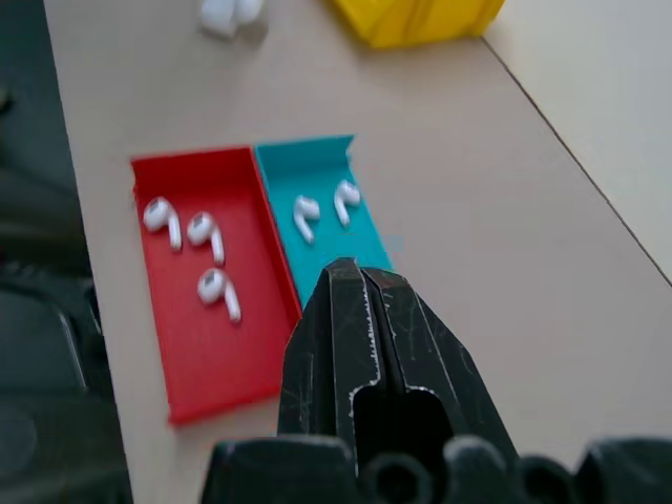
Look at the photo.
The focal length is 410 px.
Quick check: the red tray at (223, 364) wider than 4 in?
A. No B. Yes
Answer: A
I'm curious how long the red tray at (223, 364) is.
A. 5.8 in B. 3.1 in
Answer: A
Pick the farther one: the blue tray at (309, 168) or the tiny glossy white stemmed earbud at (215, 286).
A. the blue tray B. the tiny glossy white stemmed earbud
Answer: A
